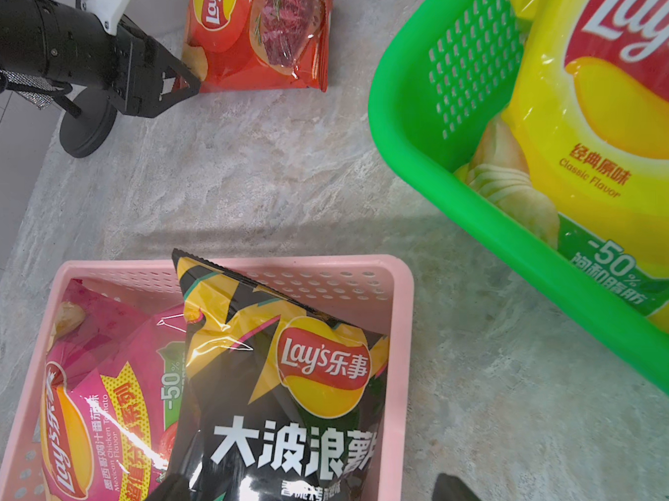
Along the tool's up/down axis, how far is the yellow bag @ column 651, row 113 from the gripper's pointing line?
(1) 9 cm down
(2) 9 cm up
(2) 9 cm up
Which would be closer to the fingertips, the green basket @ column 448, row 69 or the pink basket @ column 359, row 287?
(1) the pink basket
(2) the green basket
(1) the pink basket
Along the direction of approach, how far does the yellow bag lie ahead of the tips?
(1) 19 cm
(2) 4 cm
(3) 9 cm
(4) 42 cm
(3) 9 cm
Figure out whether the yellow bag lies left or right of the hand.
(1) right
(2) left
(1) right
